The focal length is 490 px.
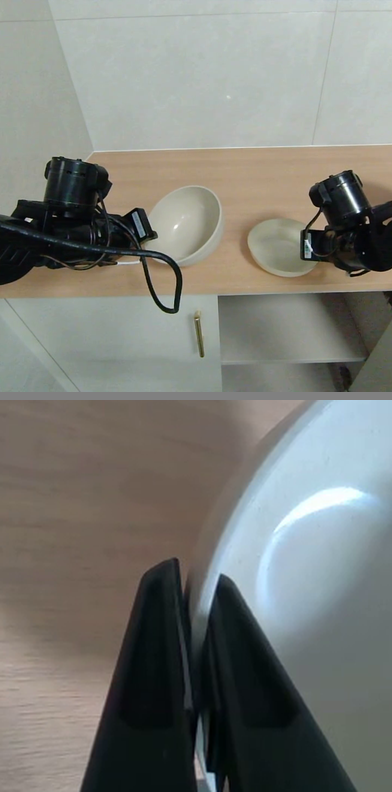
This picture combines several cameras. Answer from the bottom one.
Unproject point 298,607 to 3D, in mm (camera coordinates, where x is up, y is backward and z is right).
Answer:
(-4, -175, 35)

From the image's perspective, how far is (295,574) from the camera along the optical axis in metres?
0.171

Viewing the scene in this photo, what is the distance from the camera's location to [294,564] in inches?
6.70

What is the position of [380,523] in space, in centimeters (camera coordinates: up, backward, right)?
(2.5, -17.6, 6.3)

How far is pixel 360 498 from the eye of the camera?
170mm

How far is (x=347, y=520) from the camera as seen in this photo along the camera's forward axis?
0.172 metres

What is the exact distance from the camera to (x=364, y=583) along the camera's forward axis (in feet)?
0.596

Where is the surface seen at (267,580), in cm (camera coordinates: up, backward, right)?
(0.5, -16.7, 2.3)

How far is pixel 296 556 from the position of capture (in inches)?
6.69

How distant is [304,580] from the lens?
17.3cm

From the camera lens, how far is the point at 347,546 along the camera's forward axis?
0.176 metres

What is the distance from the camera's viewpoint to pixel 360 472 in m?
0.163
